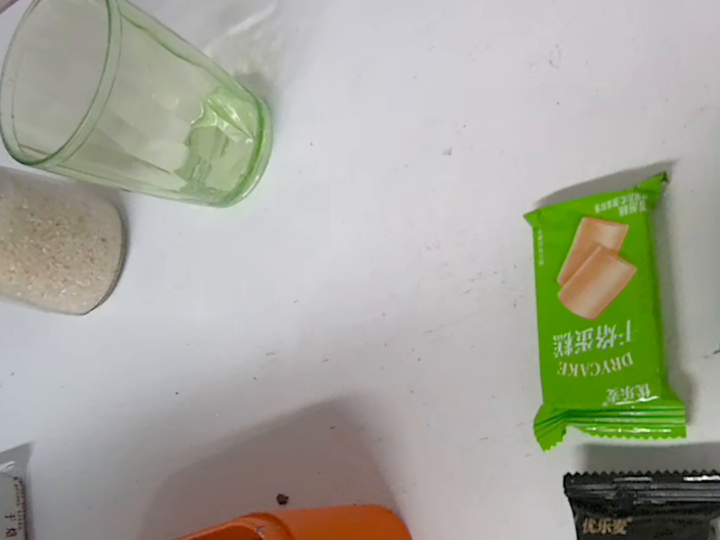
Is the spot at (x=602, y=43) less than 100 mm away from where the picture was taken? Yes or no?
no
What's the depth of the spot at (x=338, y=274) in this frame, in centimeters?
31.4 cm
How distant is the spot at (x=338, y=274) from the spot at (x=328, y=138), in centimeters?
6.1 cm
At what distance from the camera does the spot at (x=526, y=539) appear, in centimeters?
22.6 cm
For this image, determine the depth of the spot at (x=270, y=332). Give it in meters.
0.334 m
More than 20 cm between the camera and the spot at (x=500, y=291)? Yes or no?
yes
